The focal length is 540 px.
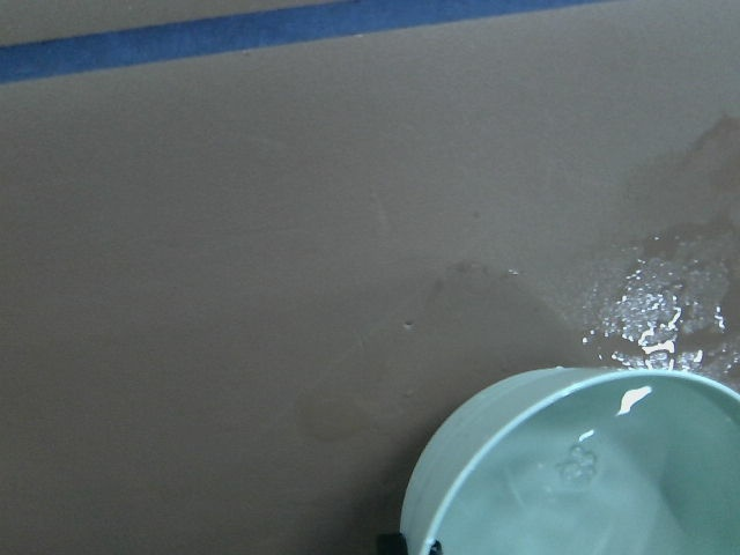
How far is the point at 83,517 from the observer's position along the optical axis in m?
0.17

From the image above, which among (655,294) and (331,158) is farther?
(655,294)

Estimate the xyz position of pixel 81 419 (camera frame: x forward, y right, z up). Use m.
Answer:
(0.166, -0.089, -0.043)

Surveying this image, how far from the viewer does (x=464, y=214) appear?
0.17 metres

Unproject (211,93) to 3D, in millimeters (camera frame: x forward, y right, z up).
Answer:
(155, -46, 54)

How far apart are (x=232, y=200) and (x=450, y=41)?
0.08m

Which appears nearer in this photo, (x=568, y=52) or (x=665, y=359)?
(x=568, y=52)

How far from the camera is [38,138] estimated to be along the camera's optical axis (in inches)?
5.93

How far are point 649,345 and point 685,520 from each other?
6.2 cm

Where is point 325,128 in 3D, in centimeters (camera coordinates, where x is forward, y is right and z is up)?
(16.1, -1.3, 4.5)

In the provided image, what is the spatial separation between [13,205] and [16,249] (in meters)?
0.01

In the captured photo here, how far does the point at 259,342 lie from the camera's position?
0.556ft

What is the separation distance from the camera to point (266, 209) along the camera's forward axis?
163 mm

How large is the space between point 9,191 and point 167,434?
0.09 m

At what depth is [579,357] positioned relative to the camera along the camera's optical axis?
18.5 cm

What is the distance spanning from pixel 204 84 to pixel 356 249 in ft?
0.21

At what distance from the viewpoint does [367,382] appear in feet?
0.58

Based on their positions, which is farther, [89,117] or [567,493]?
[567,493]

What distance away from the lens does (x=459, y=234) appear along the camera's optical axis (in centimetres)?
17.2

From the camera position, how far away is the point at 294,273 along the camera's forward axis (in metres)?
0.17

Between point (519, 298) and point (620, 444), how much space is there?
61 mm
